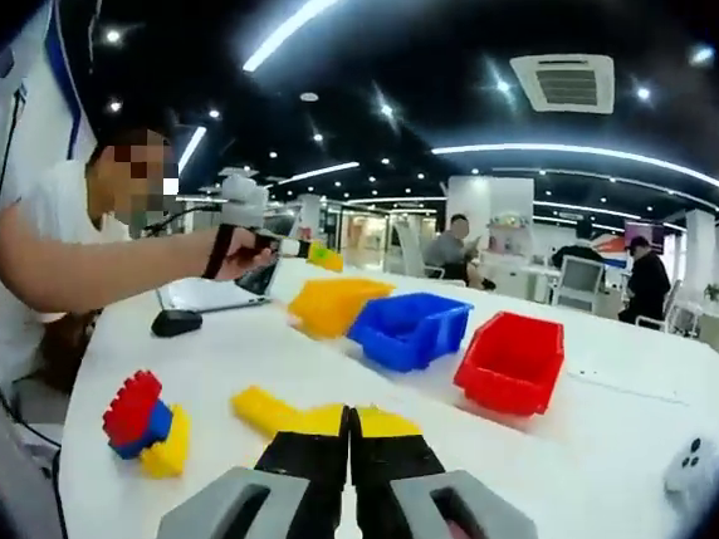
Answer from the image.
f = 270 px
> Estimate the distance from the camera to the surface at (167, 265).
27.4 cm
> Which is the closer of the two, the surface at (384, 223) or the surface at (243, 196)?
The surface at (243, 196)
> Check which of the surface at (205, 86) and the surface at (294, 194) is farther from the camera.
The surface at (294, 194)
> Work out how far the surface at (243, 196) is from the surface at (167, 265).
13.8 cm
> From the camera's point of view, is the surface at (164, 265) or the surface at (329, 421) farther away?
The surface at (164, 265)
> If you stretched a string from the surface at (384, 223) straight to the surface at (164, 265), how long would it be?
527.6 cm
